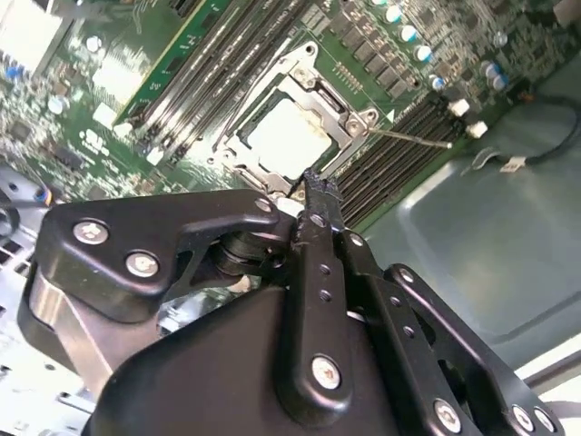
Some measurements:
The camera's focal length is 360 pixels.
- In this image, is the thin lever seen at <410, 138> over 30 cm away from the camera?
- no
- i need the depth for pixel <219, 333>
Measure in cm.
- Its depth is about 6.8 cm.
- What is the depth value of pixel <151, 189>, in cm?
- Depth: 25.0 cm.
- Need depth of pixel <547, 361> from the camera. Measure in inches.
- The depth is 5.0 in.
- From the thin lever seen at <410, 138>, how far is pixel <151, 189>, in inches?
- The distance is about 7.0 in.
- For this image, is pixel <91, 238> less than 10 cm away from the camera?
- yes
